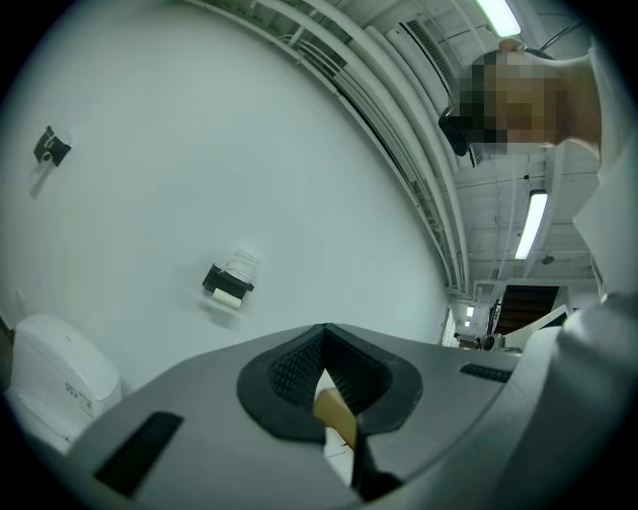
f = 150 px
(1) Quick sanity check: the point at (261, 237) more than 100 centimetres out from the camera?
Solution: no
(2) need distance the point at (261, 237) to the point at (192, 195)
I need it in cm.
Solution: 32.3
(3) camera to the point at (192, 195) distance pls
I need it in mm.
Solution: 459
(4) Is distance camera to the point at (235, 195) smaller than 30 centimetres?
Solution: no
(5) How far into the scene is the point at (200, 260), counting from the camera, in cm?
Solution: 48.4
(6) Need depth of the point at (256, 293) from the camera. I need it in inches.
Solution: 24.2
